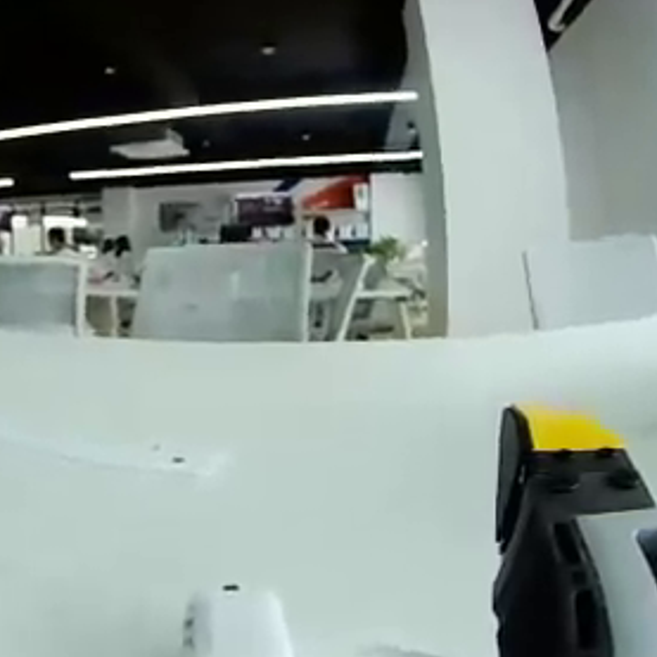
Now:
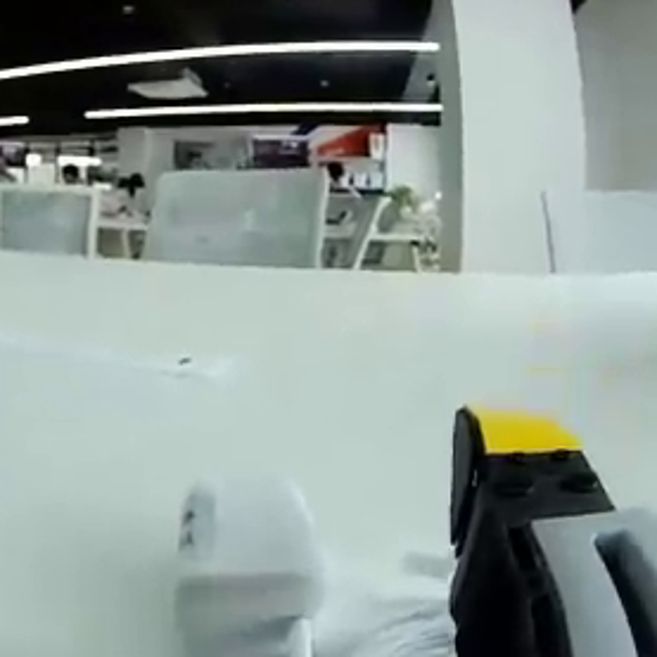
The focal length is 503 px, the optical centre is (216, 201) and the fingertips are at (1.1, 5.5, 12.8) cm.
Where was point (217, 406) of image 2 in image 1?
[208, 507]
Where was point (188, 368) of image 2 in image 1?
[181, 467]
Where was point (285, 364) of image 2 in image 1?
[272, 456]
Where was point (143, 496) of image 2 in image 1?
[148, 599]
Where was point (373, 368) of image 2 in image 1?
[354, 456]
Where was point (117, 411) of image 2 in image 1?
[118, 515]
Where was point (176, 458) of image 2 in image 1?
[172, 566]
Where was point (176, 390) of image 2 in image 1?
[169, 490]
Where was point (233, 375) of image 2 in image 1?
[225, 473]
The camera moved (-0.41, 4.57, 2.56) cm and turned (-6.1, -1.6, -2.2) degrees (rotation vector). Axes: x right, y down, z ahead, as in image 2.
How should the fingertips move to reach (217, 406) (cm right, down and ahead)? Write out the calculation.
Match in image 1: (208, 507)
Lens distortion: too large to triangulate
Estimated depth ≈ 27.4 cm
Right of the camera ≈ 0.0 cm
Down from the camera ≈ 11.9 cm
Offset = (right, down, depth) - fingertips = (0.0, 11.9, 27.4) - (1.1, 5.5, 12.8) = (-1.1, 6.4, 14.6) cm
If I closed now, would that point be between the fingertips? no
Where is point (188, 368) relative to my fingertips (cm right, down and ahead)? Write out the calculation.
Match in image 1: (181, 467)
Lens distortion: too large to triangulate
Estimated depth ≈ 34.2 cm
Right of the camera ≈ -2.0 cm
Down from the camera ≈ 11.9 cm
Offset = (right, down, depth) - fingertips = (-2.0, 11.9, 34.2) - (1.1, 5.5, 12.8) = (-3.1, 6.4, 21.4) cm
If I closed now, would that point be between the fingertips? no
